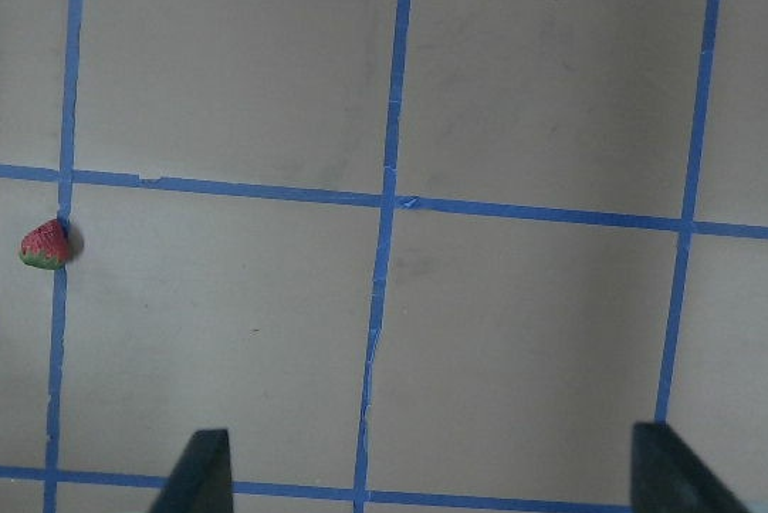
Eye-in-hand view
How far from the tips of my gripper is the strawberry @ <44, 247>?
approximately 15.7 inches
